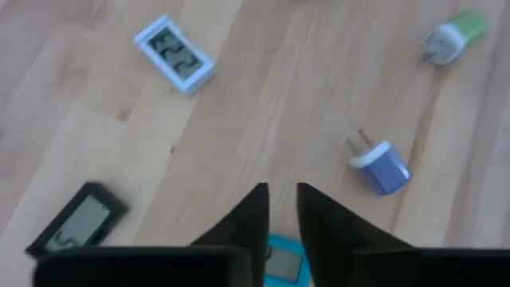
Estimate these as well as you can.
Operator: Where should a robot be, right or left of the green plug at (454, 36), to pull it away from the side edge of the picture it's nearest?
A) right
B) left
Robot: B) left
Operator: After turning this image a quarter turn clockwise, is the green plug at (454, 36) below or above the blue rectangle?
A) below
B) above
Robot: A) below
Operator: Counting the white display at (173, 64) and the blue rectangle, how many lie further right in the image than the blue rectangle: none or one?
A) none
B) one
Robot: A) none
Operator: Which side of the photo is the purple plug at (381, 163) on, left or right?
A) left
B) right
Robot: B) right
